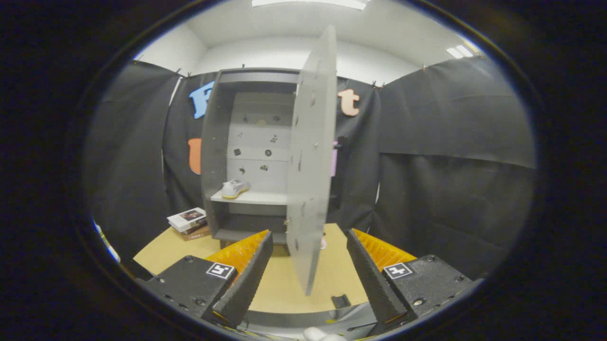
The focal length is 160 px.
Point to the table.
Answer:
[332,274]

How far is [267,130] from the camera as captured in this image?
304mm

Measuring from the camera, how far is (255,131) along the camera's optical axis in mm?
299

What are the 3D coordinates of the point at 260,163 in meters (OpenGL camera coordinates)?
(-0.099, 0.032, -0.309)

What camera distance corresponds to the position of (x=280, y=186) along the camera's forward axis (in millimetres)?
322

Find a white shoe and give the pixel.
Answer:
(234, 188)

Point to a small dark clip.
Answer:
[340, 300]

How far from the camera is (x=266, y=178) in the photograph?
31.5cm

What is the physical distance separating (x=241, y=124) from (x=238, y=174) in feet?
0.407

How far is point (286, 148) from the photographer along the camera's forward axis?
1.036ft

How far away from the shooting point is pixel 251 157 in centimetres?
30.4

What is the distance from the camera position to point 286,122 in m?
0.309

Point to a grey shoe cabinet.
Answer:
[216,142]

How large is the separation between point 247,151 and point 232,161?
41mm

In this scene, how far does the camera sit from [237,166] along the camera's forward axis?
30.1 centimetres

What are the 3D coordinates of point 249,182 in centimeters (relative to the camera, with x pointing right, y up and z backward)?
(-12.3, -1.3, -30.9)
